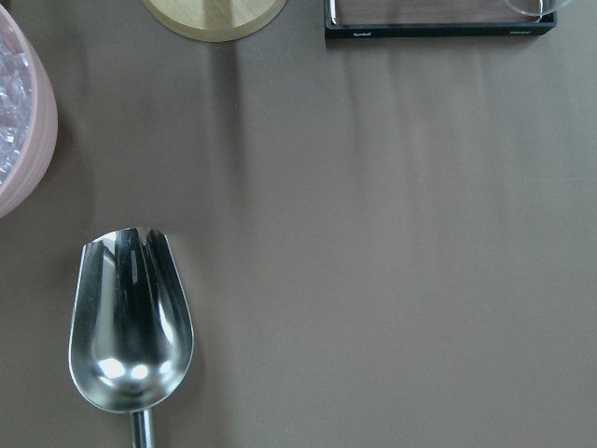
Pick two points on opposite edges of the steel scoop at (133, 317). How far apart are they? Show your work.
Physical span ≈ 14.5 cm
Endpoints: (123, 412), (143, 229)
Span in the image = √((143 − 123)² + (412 − 229)²) = 184 px
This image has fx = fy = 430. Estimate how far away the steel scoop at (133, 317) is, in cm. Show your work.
Depth = focal length × physical span ÷ span in the image = 430 × 14.5 ÷ 184 = 33.9 cm
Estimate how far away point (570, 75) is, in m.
0.41
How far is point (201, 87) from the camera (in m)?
0.39
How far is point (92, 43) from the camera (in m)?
0.39
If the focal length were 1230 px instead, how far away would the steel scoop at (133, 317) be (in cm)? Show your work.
Depth = focal length × physical span ÷ span in the image = 1230 × 14.5 ÷ 184 = 96.9 cm
